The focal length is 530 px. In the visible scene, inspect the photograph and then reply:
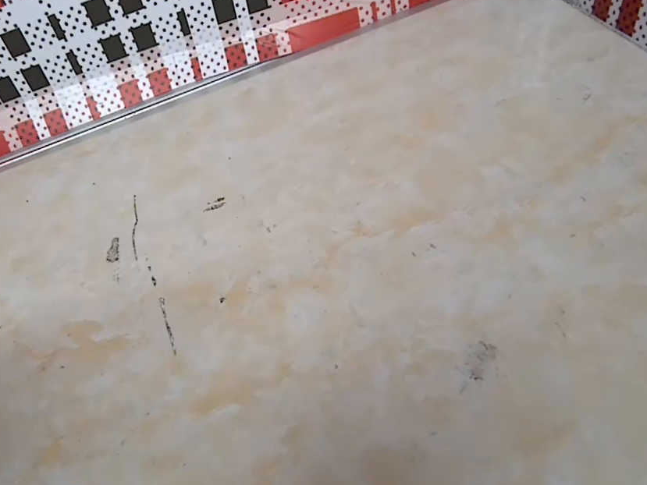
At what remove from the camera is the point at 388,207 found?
1.090 ft

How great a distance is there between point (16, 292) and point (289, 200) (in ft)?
0.639

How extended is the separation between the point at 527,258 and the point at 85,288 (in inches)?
10.25

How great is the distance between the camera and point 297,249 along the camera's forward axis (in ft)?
1.046

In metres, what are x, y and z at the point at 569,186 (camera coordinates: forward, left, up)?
(0.323, -0.132, 0.028)

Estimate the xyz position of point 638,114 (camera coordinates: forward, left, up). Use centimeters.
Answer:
(35.3, -18.2, 7.1)

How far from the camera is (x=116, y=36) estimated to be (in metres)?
0.468

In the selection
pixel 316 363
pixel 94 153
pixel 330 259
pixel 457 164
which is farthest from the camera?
pixel 94 153

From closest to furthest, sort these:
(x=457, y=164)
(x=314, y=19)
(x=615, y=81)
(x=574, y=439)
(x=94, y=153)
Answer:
(x=574, y=439) → (x=457, y=164) → (x=615, y=81) → (x=94, y=153) → (x=314, y=19)

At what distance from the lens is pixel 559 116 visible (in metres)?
0.363

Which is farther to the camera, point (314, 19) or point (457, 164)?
point (314, 19)

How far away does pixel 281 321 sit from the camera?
28.6 cm

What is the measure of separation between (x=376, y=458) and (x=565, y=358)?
95mm

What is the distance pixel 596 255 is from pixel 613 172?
60 millimetres

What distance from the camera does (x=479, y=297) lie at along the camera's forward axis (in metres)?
0.281

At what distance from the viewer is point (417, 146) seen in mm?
364

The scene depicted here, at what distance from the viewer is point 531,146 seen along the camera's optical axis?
1.142 ft

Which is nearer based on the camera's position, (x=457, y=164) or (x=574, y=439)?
(x=574, y=439)

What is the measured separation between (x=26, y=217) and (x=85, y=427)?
196 mm

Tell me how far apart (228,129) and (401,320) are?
21.5 centimetres

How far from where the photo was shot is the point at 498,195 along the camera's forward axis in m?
0.326

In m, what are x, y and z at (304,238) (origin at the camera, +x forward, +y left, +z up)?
(0.324, 0.014, 0.002)

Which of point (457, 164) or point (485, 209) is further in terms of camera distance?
point (457, 164)
